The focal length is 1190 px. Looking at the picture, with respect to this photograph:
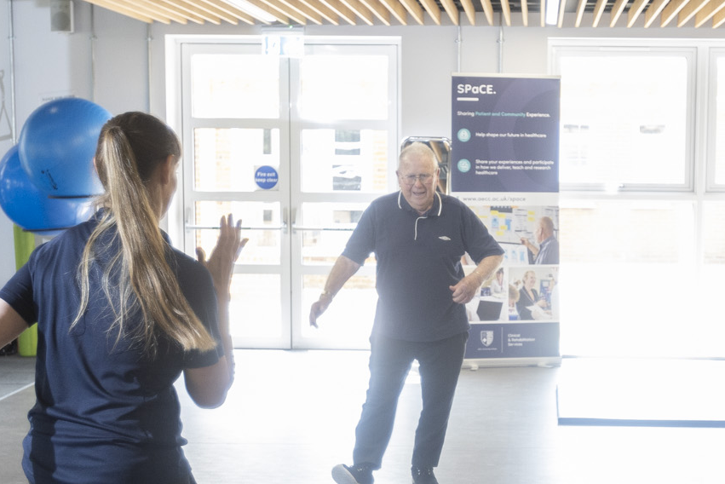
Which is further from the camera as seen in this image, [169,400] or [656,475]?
[656,475]

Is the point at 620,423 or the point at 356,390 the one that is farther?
the point at 356,390

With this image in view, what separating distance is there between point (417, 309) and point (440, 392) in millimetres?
426

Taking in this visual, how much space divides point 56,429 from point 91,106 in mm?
2899

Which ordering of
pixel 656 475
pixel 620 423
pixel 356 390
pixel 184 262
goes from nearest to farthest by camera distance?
1. pixel 184 262
2. pixel 656 475
3. pixel 620 423
4. pixel 356 390

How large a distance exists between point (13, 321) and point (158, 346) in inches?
11.4

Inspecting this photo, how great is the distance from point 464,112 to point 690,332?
9.99 feet

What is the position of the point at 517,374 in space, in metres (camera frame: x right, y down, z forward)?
(1.24, 1.06, 9.39)

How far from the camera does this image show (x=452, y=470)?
243 inches

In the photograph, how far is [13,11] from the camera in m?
10.7

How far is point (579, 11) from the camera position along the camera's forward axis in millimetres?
9115

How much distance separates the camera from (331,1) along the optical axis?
30.2 ft

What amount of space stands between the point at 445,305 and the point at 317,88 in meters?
5.85

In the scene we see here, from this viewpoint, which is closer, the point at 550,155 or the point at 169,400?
the point at 169,400

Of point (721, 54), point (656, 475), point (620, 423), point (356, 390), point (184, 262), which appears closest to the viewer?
point (184, 262)

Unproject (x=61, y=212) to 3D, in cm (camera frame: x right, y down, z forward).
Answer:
(-122, -11, 507)

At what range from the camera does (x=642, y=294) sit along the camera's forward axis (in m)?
11.7

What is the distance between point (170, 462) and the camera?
7.99 ft

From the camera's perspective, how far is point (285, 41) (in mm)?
10757

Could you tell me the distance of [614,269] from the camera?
11.8 meters

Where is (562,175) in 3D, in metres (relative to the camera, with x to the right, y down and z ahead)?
(1.83, -0.60, 10.78)

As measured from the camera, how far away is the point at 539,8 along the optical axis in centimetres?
1003

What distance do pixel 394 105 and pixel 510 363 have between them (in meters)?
2.61
